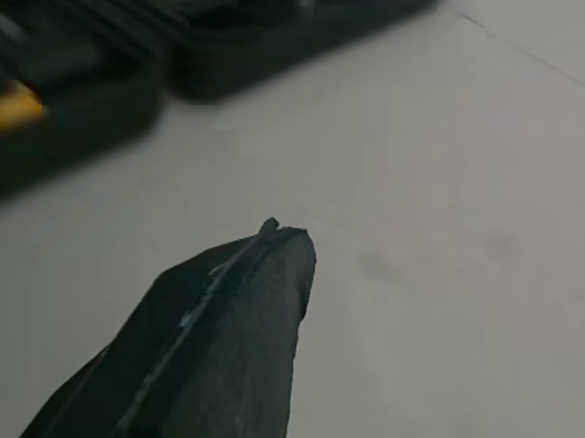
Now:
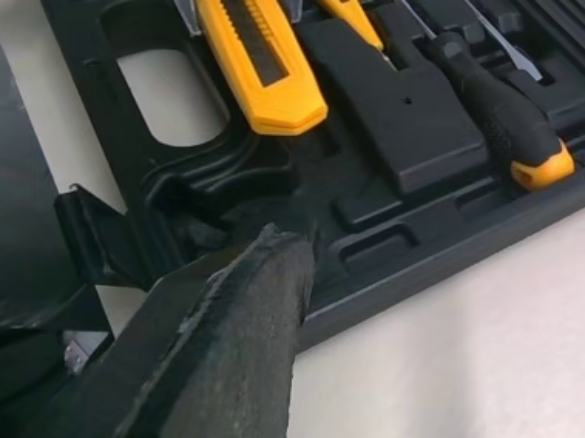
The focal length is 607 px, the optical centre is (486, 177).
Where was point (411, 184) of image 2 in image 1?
out of view
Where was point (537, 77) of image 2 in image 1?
[14, 31]
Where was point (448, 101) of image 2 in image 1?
out of view
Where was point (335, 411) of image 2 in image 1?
out of view
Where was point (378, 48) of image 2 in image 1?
out of view
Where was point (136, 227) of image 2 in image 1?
out of view
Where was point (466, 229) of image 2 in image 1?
out of view
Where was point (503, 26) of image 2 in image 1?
out of view
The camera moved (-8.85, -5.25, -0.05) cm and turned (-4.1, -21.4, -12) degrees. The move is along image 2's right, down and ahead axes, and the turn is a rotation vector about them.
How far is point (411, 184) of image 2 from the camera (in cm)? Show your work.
Same point in image 1: out of view, so can't triangulate
Depth ≈ 21.3 cm
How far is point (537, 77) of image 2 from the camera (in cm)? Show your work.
Same point in image 1: (14, 31)
Lens distortion: too large to triangulate
Depth ≈ 25.9 cm
